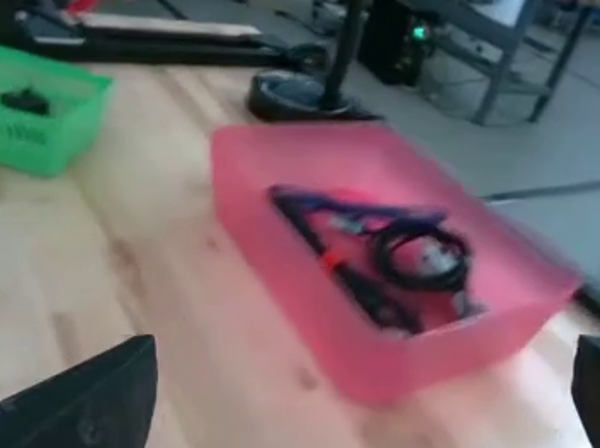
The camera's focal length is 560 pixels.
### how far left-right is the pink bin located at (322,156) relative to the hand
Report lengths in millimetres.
left 15 millimetres

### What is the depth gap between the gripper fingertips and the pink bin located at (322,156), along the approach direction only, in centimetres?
approximately 43.0 centimetres

